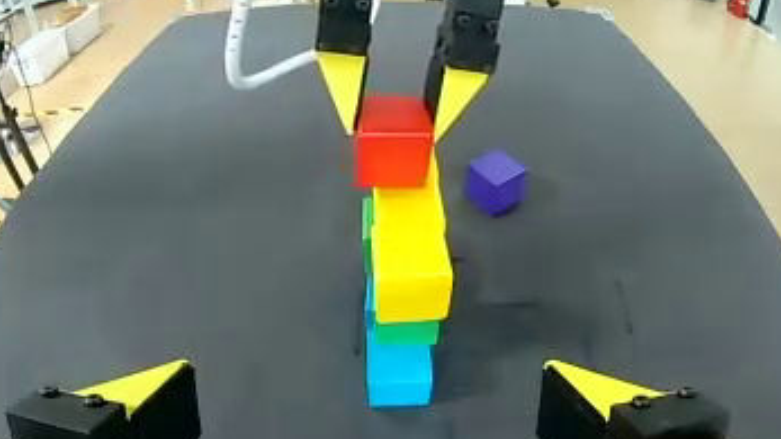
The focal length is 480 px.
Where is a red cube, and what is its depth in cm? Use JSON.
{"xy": [395, 127], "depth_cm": 19.7}
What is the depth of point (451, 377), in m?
0.239
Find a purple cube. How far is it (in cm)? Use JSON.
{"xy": [494, 174], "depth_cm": 32.1}
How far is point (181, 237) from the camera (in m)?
0.316
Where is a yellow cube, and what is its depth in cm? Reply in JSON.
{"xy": [408, 257], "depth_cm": 18.6}
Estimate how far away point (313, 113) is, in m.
0.433
